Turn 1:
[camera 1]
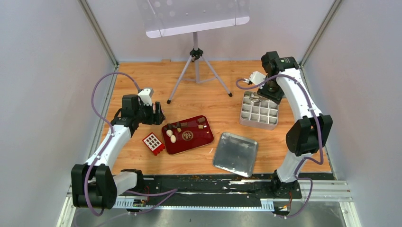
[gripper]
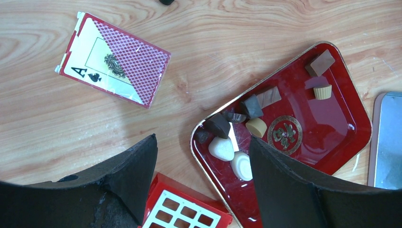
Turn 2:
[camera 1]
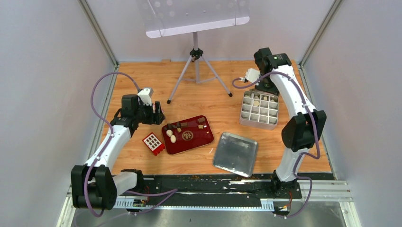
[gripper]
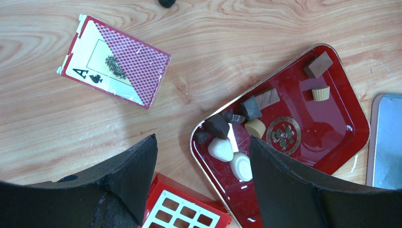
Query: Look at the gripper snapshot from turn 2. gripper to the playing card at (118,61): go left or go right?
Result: left
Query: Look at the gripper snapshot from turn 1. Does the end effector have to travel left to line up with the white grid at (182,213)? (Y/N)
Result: Y
